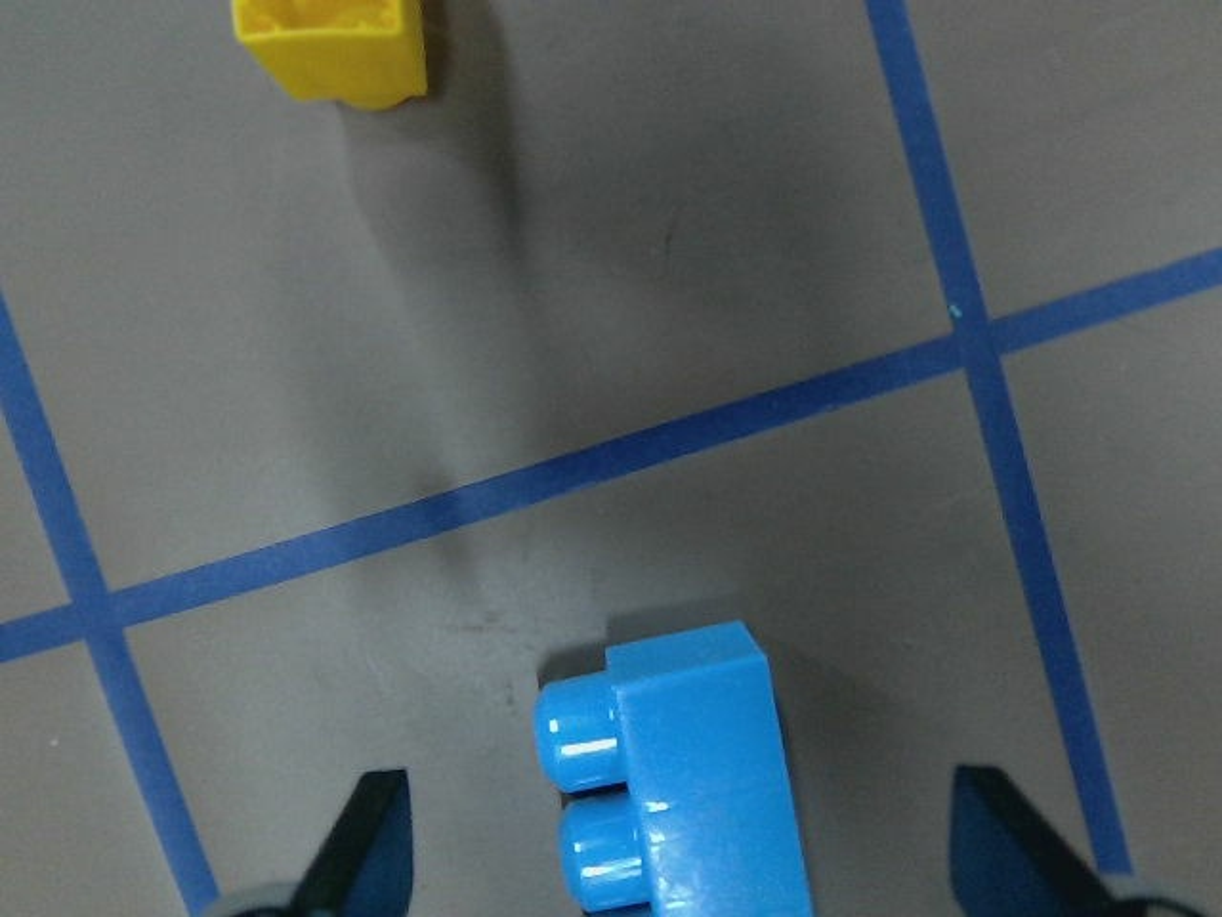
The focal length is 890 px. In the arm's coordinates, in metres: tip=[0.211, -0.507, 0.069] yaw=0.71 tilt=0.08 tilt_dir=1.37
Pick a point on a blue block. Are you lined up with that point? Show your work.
Blue block: pixel (684, 831)
Spot straight below the gripper: (658, 696)
Error right in the picture ≈ 0.005 m
Error up in the picture ≈ -0.034 m
Picture right, in the arm's axes = (cos(yaw), sin(yaw)) = (cos(0.71), sin(0.71)) = (0.758, 0.652)
Picture up, in the arm's axes = (-sin(yaw), cos(yaw)) = (-0.652, 0.758)
Move = error right * picture right + error up * picture up = 0.005 * (0.758, 0.652) + (-0.034) * (-0.652, 0.758) = (0.026, -0.023) m
New position = tip + move = (0.211, -0.507) + (0.026, -0.023) = (0.237, -0.530) m
Length of the move = sqrt(0.026^2 + (-0.023)^2) = 0.035 m
Lined up (within 0.02 m)? 0.035 >= 0.02, so no
